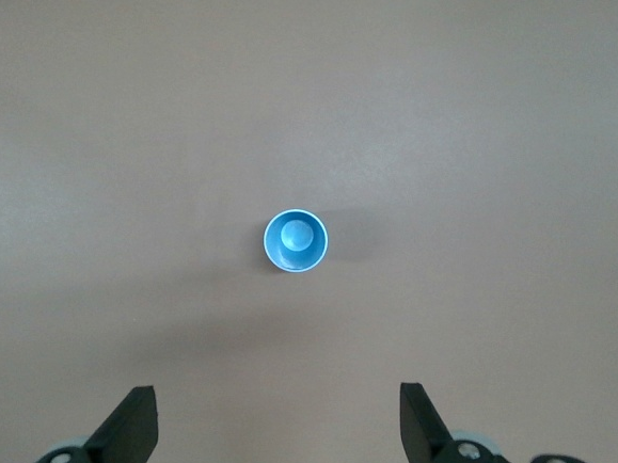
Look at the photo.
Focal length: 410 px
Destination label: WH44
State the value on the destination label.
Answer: WH44
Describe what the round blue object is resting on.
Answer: The blue cup is on a plain greyish-beige surface.
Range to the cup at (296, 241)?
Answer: 61.3 cm from the camera.
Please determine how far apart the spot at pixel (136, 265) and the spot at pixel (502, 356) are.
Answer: 57.4 cm or so.
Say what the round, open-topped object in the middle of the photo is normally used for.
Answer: Holding drinks
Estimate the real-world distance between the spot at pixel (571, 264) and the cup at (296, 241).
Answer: My estimate is 41.3 cm.
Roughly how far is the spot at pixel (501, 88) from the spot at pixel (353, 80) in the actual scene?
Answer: Roughly 21.2 cm.
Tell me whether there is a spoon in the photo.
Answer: No, there is no spoon in the photo.
